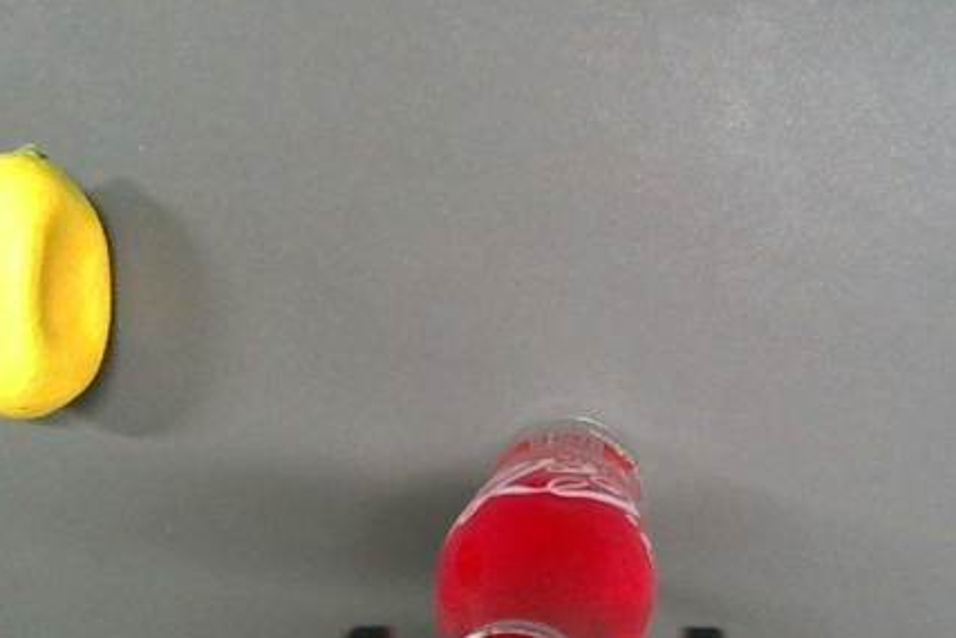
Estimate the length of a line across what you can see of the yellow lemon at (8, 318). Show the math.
Actual span ≈ 8.3 cm
Edge pixels: (8, 153), (8, 415)
Apparent span = 415 − 153 = 262 px
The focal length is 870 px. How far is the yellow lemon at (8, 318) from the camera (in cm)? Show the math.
Depth = focal length × actual span / apparent span = 870 × 8.3 / 262 = 27.6 cm
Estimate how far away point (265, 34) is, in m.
0.296
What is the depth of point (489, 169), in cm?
29.8
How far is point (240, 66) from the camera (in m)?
0.297
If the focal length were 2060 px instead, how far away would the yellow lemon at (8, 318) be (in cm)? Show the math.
Depth = focal length × actual span / apparent span = 2060 × 8.3 / 262 = 65.3 cm
